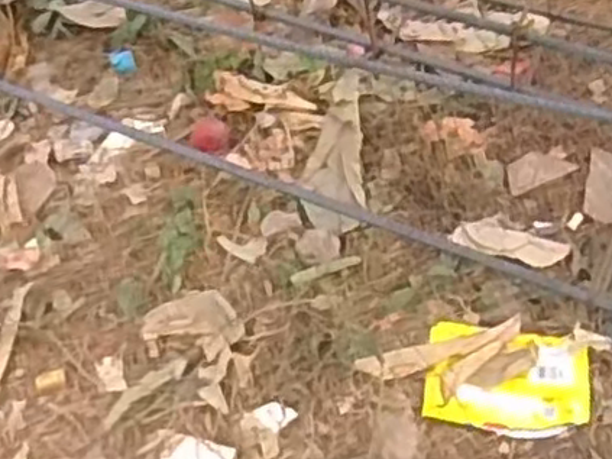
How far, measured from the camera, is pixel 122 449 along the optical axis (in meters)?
0.867

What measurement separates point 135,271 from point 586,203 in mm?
464

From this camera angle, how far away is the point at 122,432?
0.876 m

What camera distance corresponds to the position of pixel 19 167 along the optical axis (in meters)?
1.065

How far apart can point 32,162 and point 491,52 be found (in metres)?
0.542

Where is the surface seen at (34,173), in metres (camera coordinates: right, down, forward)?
(-0.298, -0.067, 1.058)

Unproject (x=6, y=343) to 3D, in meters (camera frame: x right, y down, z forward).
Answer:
(-0.283, 0.105, 0.937)

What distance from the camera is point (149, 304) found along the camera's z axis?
0.936m

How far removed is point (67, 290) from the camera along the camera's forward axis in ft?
3.134

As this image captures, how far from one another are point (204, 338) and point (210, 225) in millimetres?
132

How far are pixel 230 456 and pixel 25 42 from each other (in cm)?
62.0

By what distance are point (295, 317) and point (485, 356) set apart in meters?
0.184

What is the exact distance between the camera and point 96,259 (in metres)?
0.971

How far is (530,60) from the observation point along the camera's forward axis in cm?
102.2

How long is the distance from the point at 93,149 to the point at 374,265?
1.198ft

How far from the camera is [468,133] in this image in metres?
0.980

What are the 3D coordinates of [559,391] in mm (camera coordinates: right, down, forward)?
(230, 144, 821)

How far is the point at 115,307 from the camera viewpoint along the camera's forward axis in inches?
37.05
